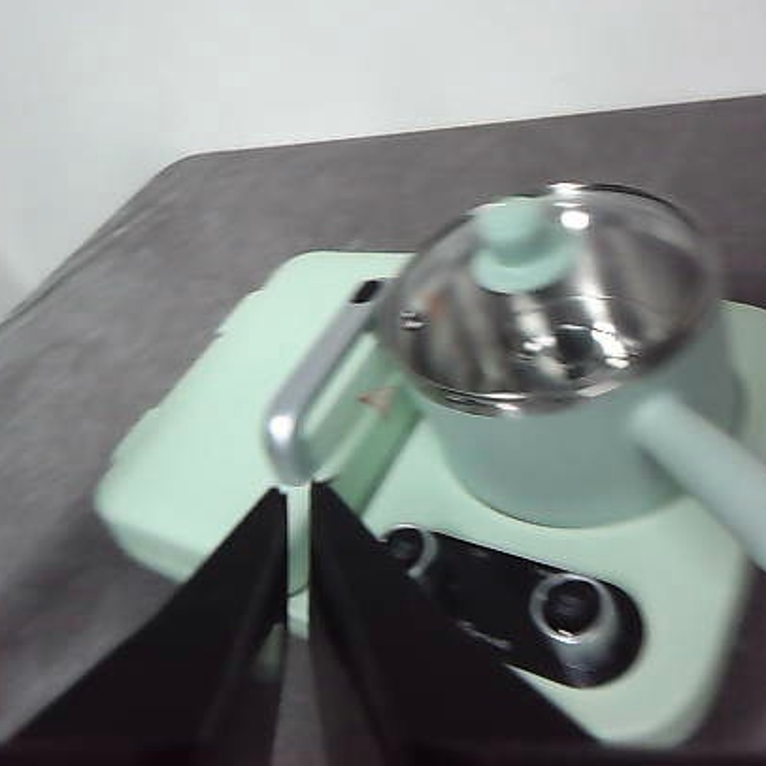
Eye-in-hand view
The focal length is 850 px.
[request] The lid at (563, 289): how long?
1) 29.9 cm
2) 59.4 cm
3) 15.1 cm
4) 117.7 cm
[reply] 3
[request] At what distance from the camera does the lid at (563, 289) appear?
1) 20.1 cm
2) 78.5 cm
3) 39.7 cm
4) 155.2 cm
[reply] 3
